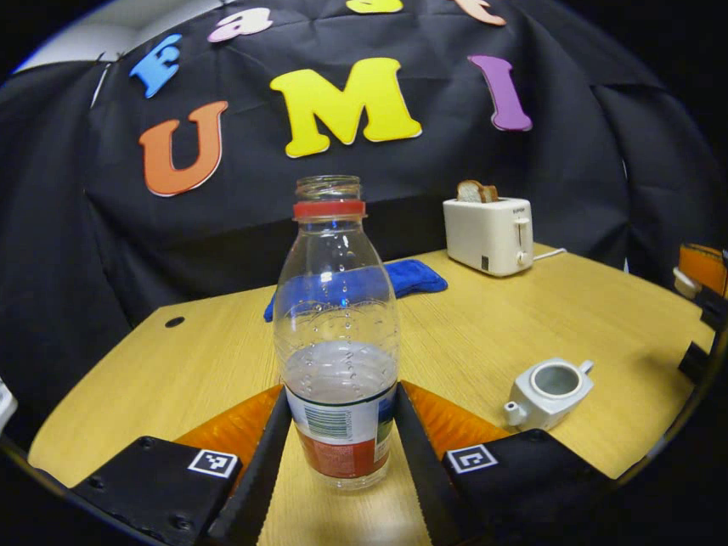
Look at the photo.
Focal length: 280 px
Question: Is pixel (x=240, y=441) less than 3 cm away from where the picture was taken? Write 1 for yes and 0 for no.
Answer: 0

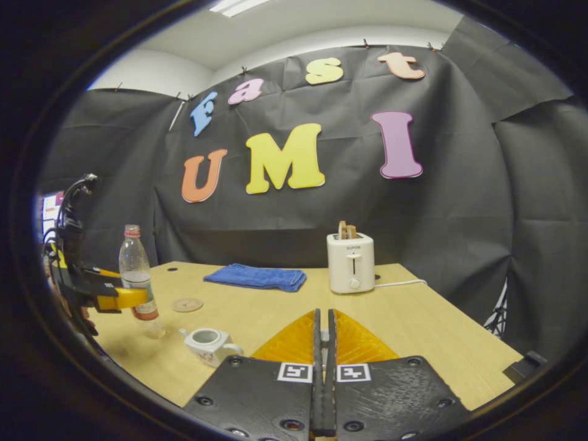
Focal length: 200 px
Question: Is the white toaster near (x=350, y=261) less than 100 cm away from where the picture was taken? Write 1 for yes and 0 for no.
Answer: 1

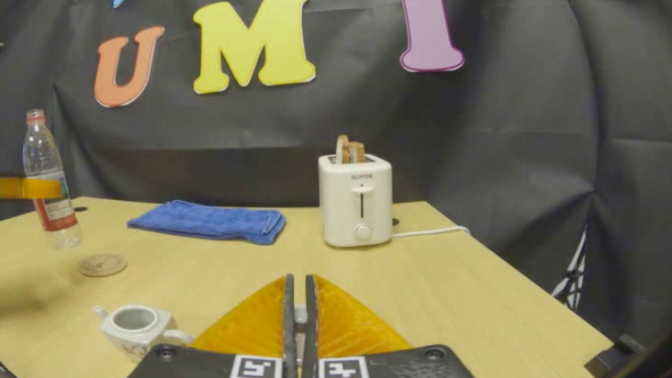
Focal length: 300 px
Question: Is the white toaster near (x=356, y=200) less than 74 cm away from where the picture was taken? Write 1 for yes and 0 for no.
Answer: 1

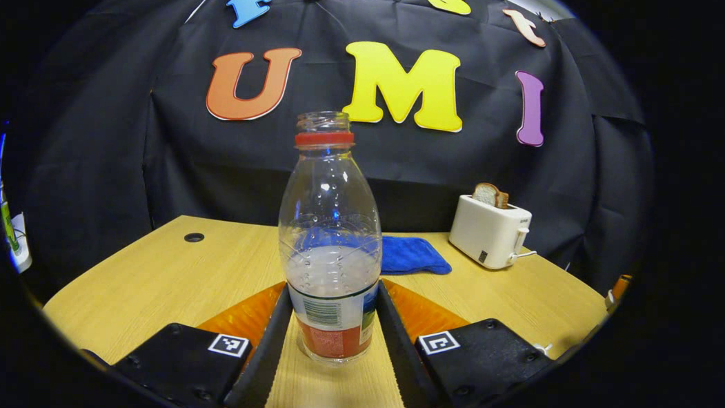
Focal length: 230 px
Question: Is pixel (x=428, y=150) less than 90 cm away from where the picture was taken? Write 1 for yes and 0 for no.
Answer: 1

